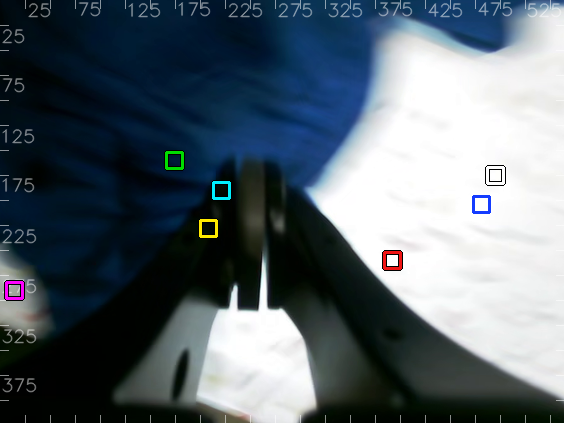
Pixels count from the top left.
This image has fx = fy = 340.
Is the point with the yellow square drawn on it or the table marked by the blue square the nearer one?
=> The point with the yellow square drawn on it.
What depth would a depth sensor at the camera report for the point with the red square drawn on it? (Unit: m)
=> 0.229 m.
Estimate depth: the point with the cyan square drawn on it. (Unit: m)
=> 0.094 m.
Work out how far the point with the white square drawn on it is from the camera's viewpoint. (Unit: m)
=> 0.220 m.
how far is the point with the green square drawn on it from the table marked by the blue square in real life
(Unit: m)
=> 0.190 m.
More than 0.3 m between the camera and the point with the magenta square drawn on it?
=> No.
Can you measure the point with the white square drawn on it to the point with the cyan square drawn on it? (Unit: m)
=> 0.195 m.
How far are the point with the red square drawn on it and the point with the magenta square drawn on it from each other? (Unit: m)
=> 0.238 m.
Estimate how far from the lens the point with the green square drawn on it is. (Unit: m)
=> 0.176 m.
